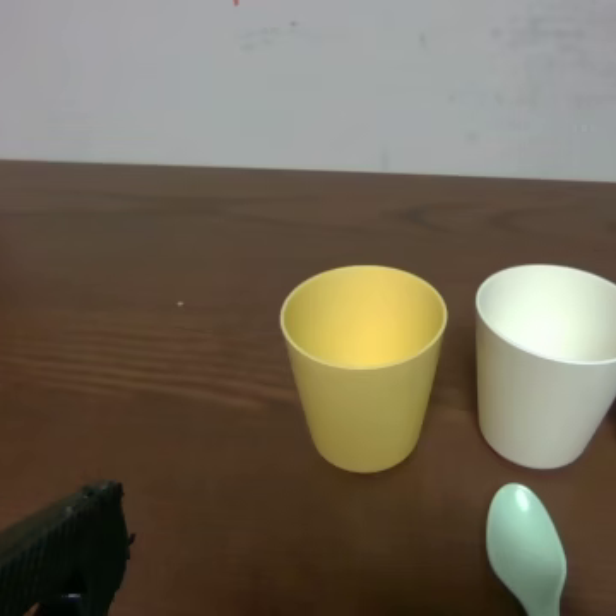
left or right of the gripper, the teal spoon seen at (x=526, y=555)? Right
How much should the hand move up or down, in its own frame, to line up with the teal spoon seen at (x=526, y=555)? Down: 5.0 inches
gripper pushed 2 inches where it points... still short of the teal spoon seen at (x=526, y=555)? Yes
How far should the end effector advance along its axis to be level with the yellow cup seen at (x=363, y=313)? Approx. 7.6 inches
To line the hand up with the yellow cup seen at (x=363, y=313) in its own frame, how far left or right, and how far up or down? Left: 0.3 inches / down: 2.3 inches
